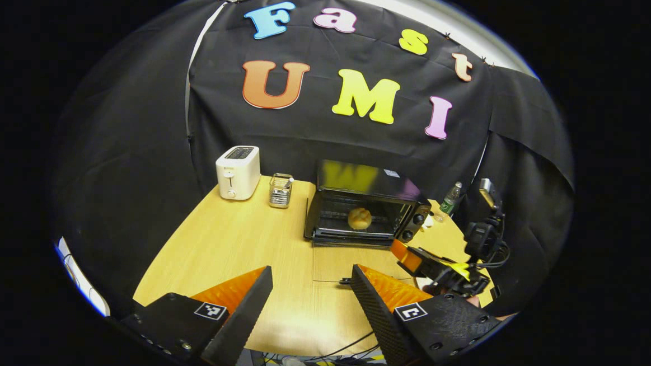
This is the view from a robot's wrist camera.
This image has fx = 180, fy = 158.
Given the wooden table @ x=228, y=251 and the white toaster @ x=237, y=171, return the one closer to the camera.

the wooden table

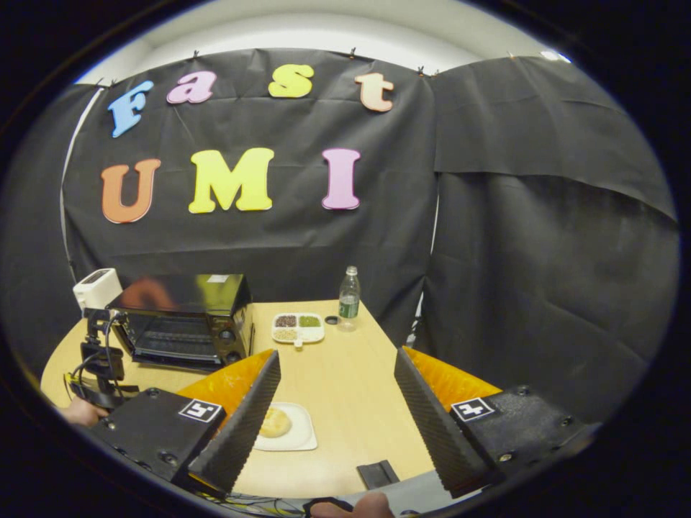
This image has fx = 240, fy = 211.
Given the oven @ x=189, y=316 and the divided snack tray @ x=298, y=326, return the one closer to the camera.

the oven

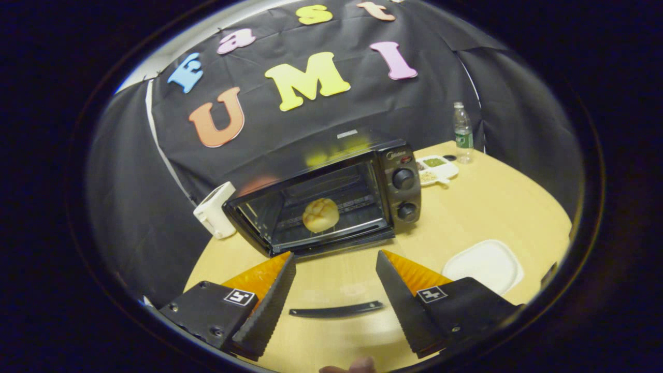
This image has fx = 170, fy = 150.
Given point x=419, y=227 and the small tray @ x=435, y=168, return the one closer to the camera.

point x=419, y=227

